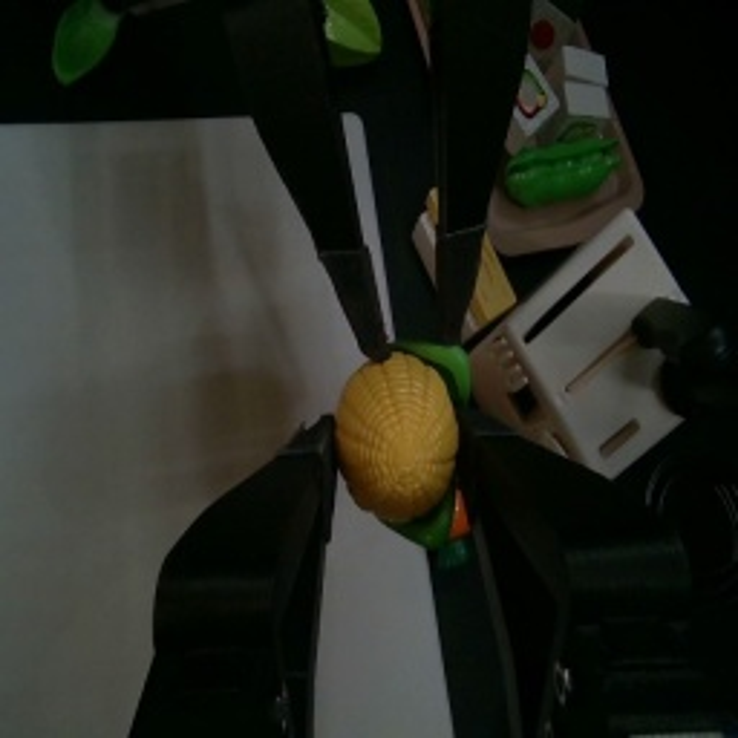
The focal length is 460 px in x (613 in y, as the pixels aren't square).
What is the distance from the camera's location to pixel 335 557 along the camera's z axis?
24.7cm

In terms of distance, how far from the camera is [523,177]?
306mm

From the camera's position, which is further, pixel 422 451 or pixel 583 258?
pixel 583 258

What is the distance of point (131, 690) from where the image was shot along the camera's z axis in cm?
21.7

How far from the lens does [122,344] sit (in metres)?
0.251

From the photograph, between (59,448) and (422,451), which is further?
(59,448)

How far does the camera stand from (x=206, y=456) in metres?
0.246

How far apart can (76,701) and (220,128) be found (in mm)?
251

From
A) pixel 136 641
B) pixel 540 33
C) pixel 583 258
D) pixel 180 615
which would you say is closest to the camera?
pixel 180 615

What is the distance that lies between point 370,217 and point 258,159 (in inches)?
3.03

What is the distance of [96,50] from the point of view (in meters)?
0.266

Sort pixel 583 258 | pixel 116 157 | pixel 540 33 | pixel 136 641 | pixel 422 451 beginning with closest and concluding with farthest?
pixel 422 451, pixel 583 258, pixel 136 641, pixel 116 157, pixel 540 33

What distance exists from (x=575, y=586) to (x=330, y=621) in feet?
0.627

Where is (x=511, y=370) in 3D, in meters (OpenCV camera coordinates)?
(0.064, -0.003, 0.205)

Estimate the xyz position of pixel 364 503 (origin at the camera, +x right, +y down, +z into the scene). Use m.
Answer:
(-0.001, 0.025, 0.122)

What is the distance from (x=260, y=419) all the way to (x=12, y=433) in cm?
12.5

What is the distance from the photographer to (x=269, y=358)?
0.867 feet

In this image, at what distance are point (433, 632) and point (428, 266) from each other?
0.166 m

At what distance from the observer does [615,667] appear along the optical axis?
68 mm

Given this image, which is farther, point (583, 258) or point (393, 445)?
point (583, 258)

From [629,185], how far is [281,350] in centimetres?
27.4

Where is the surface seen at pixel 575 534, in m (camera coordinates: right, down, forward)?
(0.034, 0.020, 0.075)

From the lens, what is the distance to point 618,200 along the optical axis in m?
0.333
